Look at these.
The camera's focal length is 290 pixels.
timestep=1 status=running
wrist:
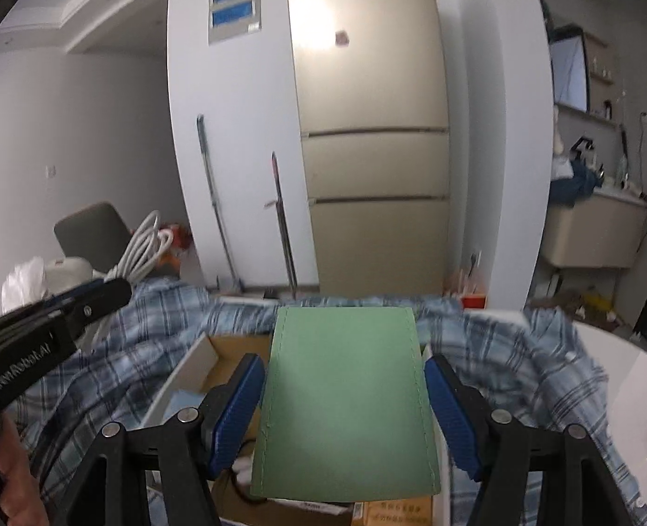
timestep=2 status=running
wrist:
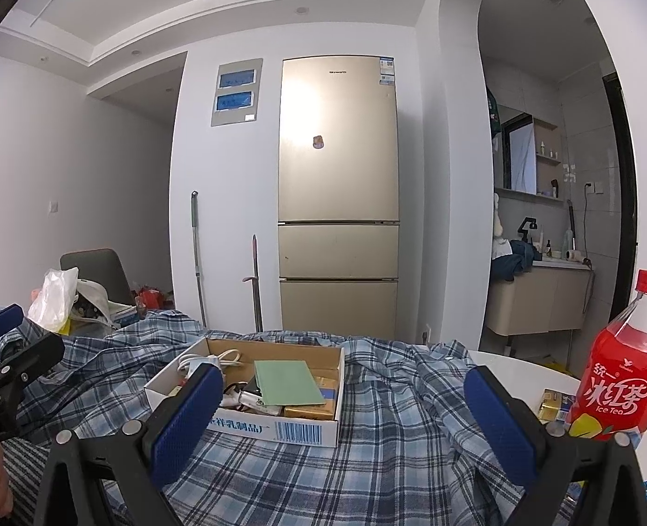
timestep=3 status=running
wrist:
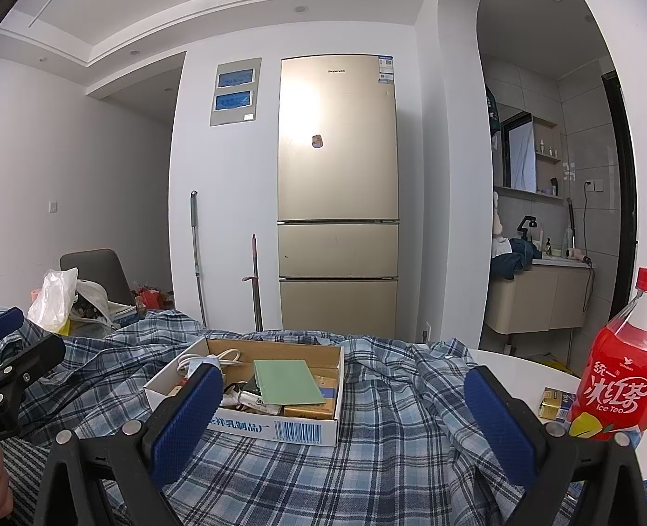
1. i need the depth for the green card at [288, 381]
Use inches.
12.4 inches
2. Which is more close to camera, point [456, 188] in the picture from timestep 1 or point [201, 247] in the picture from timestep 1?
Point [456, 188] in the picture from timestep 1
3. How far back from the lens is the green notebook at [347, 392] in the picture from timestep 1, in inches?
4.3 inches
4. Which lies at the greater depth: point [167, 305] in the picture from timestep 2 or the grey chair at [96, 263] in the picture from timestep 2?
Point [167, 305] in the picture from timestep 2
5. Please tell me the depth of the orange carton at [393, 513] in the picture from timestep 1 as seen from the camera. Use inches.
4.7 inches
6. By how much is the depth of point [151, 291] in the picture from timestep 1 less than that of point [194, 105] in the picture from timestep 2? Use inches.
50.0 inches
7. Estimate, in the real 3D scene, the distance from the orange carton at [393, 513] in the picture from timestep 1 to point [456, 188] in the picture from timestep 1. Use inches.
61.3 inches
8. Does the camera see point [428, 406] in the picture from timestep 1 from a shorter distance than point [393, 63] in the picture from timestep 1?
Yes
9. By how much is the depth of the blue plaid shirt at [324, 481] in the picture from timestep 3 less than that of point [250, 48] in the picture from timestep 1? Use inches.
39.2 inches
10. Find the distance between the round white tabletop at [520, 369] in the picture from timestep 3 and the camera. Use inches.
15.2 inches
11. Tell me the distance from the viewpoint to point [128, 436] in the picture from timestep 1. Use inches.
2.4 inches
